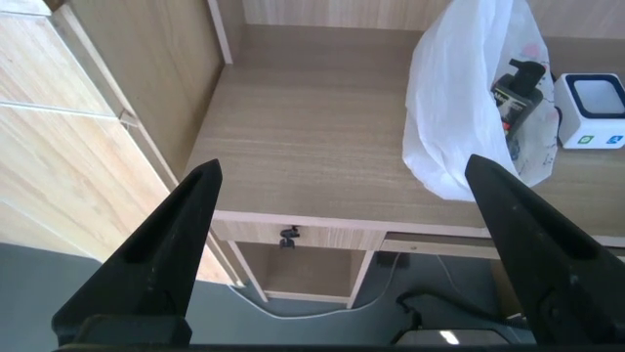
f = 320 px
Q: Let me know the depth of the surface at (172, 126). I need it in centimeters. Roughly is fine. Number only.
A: 49
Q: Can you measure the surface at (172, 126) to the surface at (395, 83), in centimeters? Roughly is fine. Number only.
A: 39
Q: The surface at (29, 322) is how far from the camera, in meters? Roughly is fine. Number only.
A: 1.05
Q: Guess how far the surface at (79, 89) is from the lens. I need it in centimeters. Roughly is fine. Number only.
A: 35
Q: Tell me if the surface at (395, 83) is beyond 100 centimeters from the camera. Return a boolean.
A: False
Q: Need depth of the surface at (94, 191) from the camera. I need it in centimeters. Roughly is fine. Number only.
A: 57
